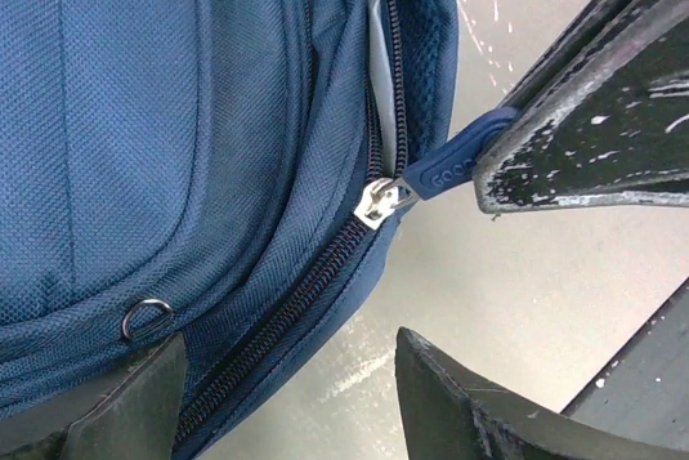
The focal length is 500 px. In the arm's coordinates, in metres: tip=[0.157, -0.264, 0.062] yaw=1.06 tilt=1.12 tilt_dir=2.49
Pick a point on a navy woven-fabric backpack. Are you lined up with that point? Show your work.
Navy woven-fabric backpack: pixel (117, 161)
Spot straight below the gripper: (286, 343)
Offset right in the picture ≈ -0.048 m
Offset up in the picture ≈ 0.039 m
Picture right, in the arm's axes = (cos(yaw), sin(yaw)) = (cos(1.06), sin(1.06)) = (0.489, 0.872)
Picture up, in the arm's axes = (-sin(yaw), cos(yaw)) = (-0.872, 0.489)
Move = offset right × picture right + offset up × picture up = -0.048 × (0.489, 0.872) + 0.039 × (-0.872, 0.489) = (-0.057, -0.023) m
New position = tip + move = (0.157, -0.264) + (-0.057, -0.023) = (0.100, -0.287) m
Length of the move = √((-0.057)² + (-0.023)²) = 0.061 m
Lined up (within 0.02 m)? 0.061 ≥ 0.02, so no
